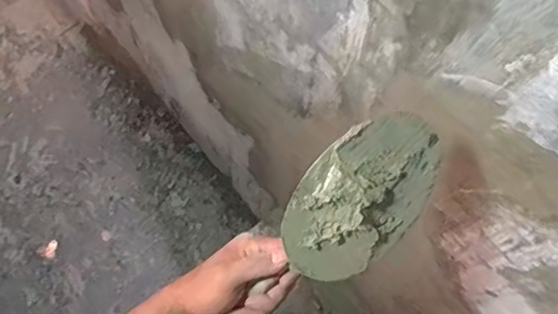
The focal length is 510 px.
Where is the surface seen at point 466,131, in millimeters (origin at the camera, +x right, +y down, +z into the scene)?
(191, -26, 526)

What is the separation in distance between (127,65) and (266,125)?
4.044 ft

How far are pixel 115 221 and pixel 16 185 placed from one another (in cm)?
45.7

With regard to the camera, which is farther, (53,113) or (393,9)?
(53,113)

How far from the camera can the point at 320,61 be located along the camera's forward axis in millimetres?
701

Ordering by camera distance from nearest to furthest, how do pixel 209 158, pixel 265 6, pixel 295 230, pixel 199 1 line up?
pixel 295 230
pixel 265 6
pixel 199 1
pixel 209 158

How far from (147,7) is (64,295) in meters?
1.16

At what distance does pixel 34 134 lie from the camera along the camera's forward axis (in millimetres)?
2229

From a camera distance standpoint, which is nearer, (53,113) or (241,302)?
(241,302)

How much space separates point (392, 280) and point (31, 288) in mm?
1447

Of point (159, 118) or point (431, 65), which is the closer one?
point (431, 65)

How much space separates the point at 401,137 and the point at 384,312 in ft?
3.45

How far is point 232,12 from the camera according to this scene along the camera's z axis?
908 mm

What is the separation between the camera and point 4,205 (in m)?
2.12

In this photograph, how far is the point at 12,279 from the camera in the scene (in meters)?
2.03

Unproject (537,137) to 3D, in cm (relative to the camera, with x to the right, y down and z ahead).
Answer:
(21.4, -1.6, 42.7)

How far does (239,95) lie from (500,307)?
2.383 feet

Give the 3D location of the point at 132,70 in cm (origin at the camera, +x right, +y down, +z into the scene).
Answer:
(-63.0, -37.4, 221.7)

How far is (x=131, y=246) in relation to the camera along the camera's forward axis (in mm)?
2050

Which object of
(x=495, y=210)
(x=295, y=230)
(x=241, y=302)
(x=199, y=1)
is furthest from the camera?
(x=199, y=1)

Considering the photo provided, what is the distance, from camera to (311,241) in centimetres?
45.0

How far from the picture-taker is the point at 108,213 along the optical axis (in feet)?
6.91

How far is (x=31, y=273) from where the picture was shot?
2.05 m
